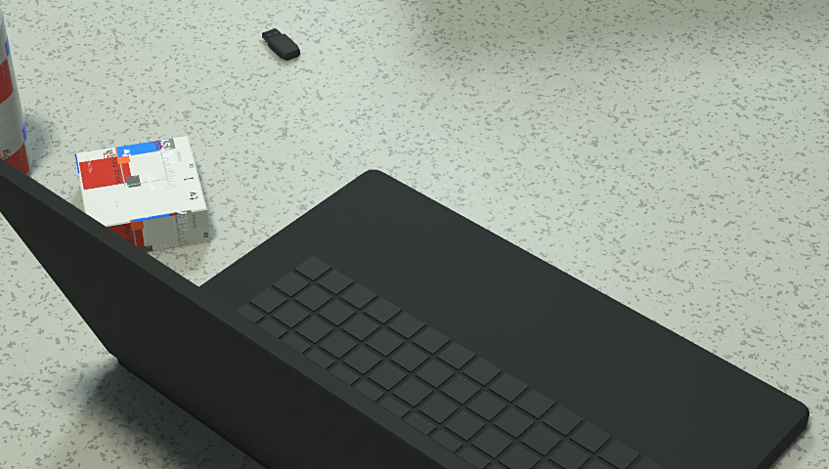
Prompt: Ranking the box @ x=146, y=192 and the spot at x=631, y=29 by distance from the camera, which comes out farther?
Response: The spot at x=631, y=29

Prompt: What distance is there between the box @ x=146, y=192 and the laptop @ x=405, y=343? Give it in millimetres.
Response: ~203 mm

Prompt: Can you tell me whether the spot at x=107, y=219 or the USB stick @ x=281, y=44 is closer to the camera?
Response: The spot at x=107, y=219

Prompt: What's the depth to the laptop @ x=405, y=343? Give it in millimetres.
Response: ~912 mm

